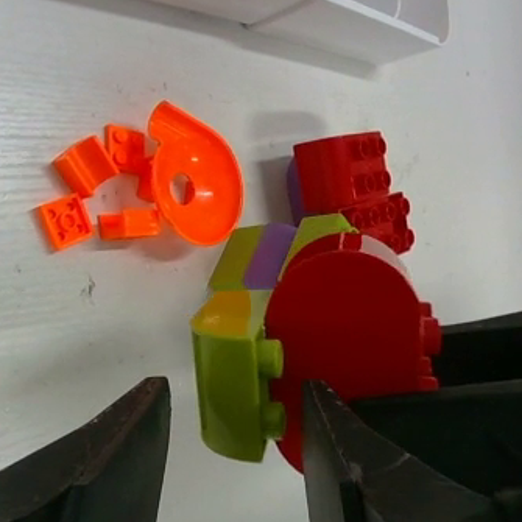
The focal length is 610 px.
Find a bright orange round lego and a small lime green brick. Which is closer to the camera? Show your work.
Bright orange round lego: at (192, 151), depth: about 23.8 cm
Small lime green brick: at (237, 362), depth: about 14.3 cm
Comparison: 14.3 < 23.8
Closer: small lime green brick
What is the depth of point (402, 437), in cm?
14.9
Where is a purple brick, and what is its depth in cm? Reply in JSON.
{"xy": [279, 234], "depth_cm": 25.5}
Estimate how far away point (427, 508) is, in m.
0.071
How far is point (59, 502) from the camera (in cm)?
7.4
